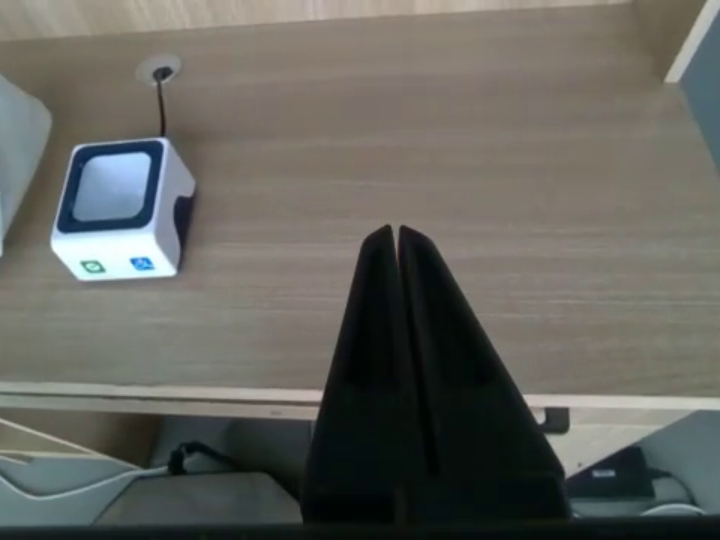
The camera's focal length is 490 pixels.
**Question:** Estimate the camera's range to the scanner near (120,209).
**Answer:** 40.7 centimeters

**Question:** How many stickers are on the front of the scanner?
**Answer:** There are two stickers.

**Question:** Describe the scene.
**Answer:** A wood-grain desk is seen from above, with a white box-shaped scanner on the left and its cable running into a hole in the desk. Dark gripper fingers point in from the bottom. Below the desk edge there are cables and some equipment.

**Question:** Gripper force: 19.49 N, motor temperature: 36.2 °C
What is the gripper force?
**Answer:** 19.49 N

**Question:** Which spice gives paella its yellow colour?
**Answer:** Saffron

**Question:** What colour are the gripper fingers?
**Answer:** Black

